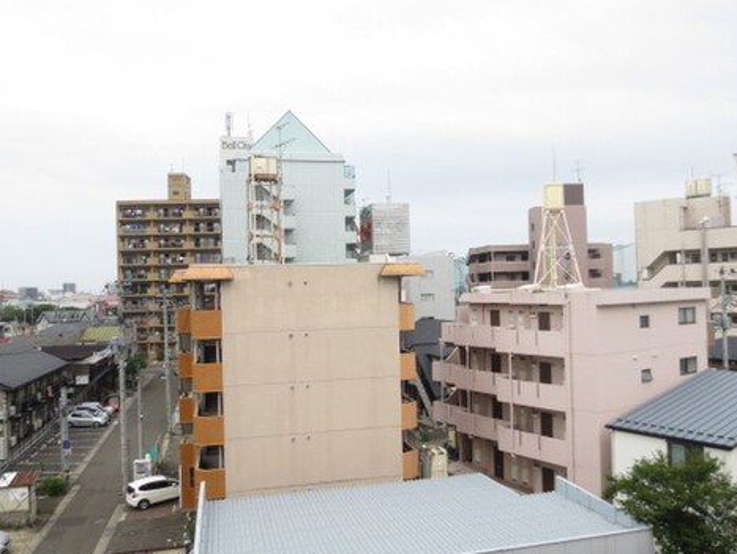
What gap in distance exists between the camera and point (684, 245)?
56.7 metres

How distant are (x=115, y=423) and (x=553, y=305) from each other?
1451 inches

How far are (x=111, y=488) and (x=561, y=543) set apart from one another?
87.2ft

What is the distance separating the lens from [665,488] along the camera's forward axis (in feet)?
57.5

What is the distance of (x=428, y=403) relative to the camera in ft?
163

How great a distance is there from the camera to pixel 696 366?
95.3 ft

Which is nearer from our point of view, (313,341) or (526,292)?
(313,341)

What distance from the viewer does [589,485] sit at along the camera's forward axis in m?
27.0

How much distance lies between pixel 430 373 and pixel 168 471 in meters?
20.8

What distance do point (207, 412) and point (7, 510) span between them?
1027cm

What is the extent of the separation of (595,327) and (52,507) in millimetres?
26322

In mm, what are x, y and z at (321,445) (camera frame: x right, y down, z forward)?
(-1820, 6578, 25646)

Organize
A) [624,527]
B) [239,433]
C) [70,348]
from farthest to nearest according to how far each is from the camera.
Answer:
[70,348] > [239,433] > [624,527]

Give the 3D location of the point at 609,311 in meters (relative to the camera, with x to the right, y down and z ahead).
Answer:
(10.26, 1.48, 27.19)

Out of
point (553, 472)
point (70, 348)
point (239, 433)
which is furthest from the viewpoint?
point (70, 348)

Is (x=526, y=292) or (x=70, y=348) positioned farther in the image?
(x=70, y=348)

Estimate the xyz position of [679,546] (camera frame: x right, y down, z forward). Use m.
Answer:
(8.34, 7.25, 17.07)

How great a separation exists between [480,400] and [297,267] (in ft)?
49.2

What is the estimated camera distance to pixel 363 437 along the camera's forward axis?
2599 centimetres

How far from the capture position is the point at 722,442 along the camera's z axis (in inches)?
831

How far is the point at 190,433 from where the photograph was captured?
28.7 m

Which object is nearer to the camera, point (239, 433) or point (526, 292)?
point (239, 433)

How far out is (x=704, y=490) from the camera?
16840 mm
